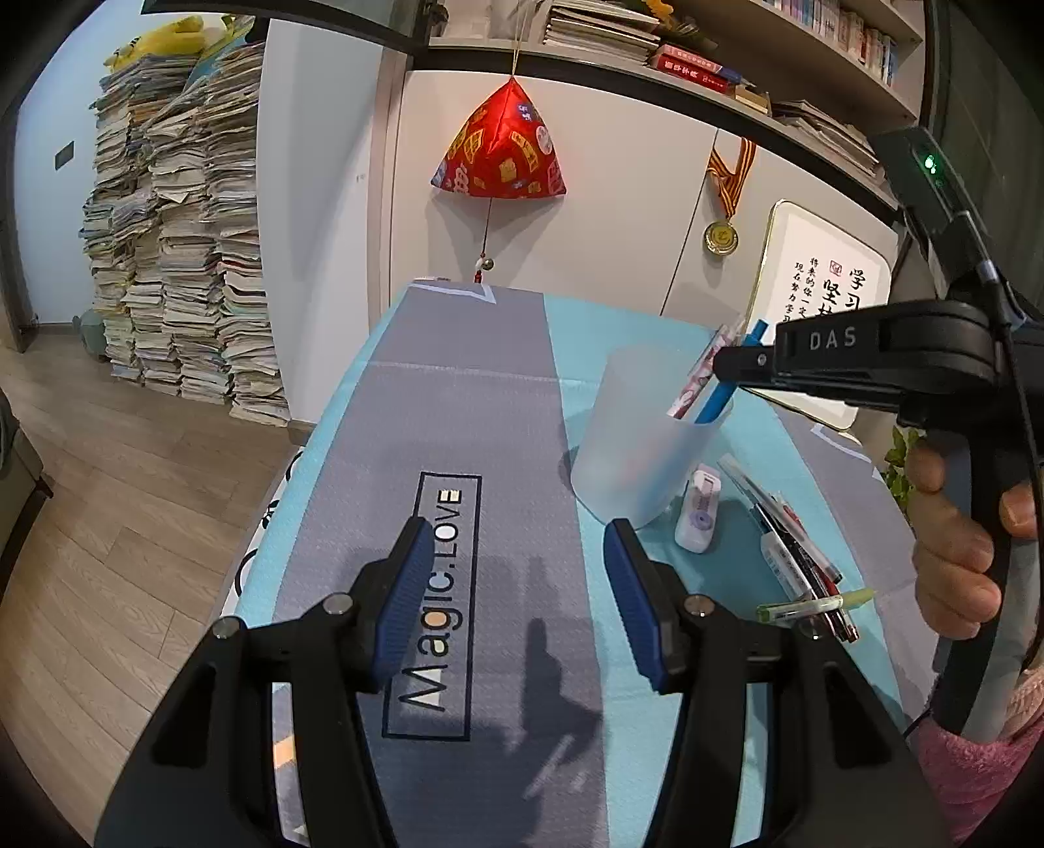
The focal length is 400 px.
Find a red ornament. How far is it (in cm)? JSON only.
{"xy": [502, 154], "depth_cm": 41.3}
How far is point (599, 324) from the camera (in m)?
0.456
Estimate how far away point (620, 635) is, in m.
0.189
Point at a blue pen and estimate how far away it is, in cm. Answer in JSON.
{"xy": [723, 390], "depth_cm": 18.7}
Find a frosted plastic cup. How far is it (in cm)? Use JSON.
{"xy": [636, 457], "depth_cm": 20.8}
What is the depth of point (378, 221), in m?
0.600
